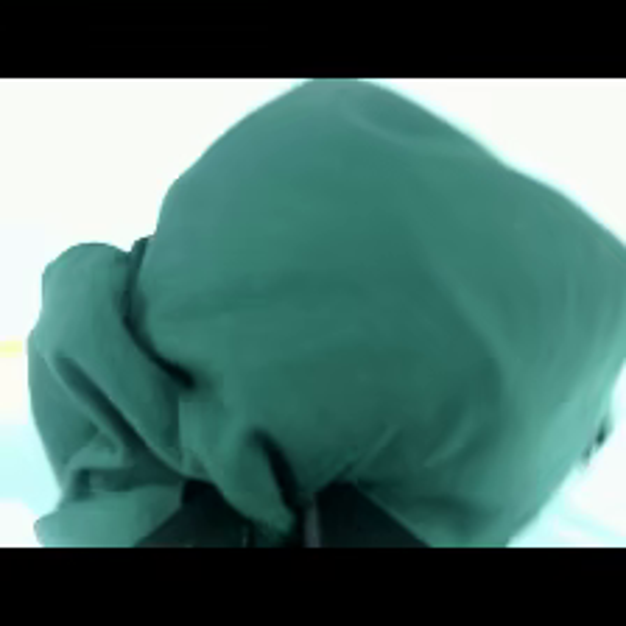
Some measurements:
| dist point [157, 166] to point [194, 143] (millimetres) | 37 |
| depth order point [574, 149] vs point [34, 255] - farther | point [34, 255] |
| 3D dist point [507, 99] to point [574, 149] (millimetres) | 62 |
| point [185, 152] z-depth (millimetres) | 535 |
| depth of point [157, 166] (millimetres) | 542 |
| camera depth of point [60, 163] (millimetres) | 575 |
